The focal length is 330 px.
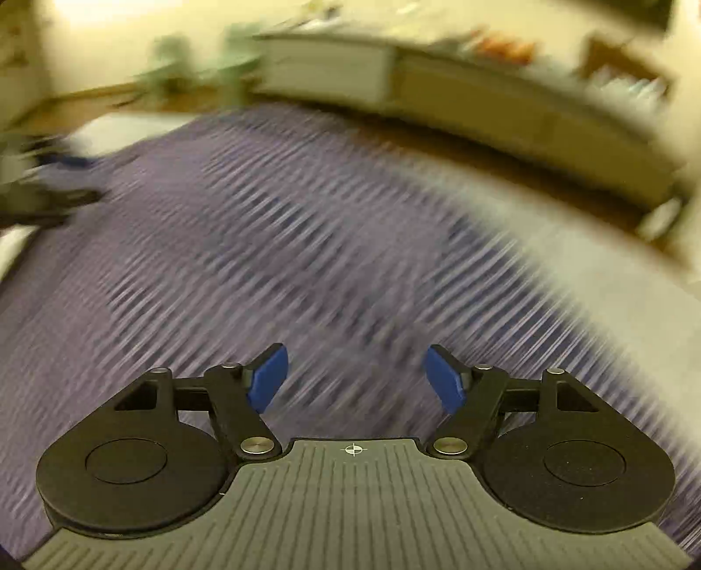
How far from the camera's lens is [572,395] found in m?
0.07

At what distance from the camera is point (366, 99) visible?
1.12 metres

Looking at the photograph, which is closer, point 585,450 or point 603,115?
point 585,450

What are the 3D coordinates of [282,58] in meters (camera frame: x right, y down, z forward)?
(-0.308, -0.945, 1.088)

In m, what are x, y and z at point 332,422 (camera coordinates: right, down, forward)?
(-0.013, 0.071, 0.161)

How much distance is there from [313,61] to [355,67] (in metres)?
0.19

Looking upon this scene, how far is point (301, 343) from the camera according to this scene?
18.9 cm

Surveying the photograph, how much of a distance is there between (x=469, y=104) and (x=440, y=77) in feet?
0.46

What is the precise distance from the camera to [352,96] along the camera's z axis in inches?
44.39

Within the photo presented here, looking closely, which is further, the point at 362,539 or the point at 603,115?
the point at 603,115

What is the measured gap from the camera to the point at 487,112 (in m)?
0.95

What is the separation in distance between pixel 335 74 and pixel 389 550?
4.455ft

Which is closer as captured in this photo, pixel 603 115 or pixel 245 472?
pixel 245 472

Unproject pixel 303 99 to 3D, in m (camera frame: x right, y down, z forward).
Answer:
(-0.225, -0.796, 1.214)

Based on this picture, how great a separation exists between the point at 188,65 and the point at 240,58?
62.8cm

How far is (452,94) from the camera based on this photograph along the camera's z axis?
953mm

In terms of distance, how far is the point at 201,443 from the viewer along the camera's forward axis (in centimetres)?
5.6

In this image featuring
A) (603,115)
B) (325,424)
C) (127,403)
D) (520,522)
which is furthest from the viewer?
(603,115)

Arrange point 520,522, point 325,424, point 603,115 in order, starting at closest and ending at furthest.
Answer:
point 520,522 → point 325,424 → point 603,115

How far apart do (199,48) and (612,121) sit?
2151 mm

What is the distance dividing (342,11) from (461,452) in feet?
5.33

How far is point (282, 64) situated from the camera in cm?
111.1

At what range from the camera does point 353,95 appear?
1123 mm
